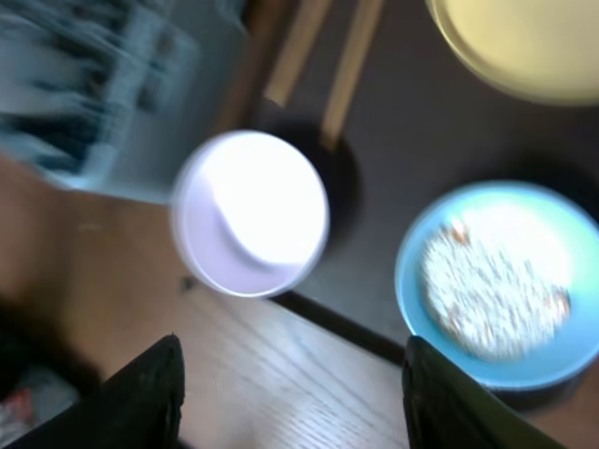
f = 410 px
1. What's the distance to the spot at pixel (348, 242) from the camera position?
about 12.6 inches
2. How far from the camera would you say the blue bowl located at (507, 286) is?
about 10.8 inches
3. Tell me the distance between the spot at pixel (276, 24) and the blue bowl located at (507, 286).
about 10.7 inches
